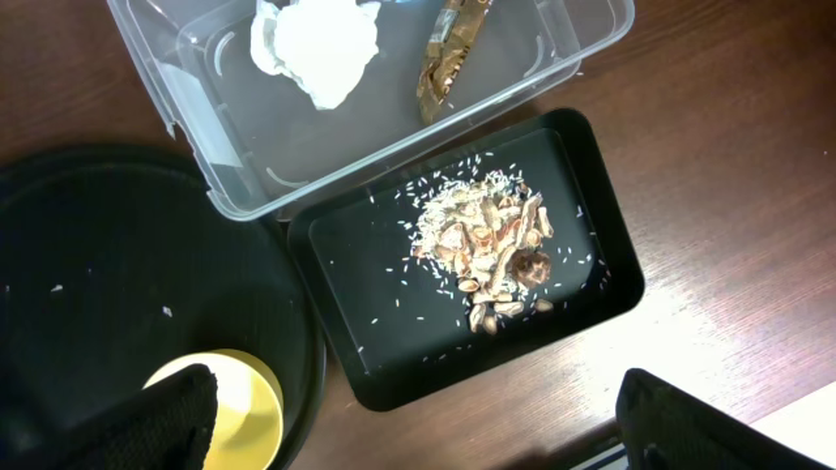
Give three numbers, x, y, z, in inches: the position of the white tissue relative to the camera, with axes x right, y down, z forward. (-2.9, -5.8, 12.3)
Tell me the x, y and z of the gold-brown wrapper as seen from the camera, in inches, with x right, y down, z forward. (1.5, -7.1, 13.9)
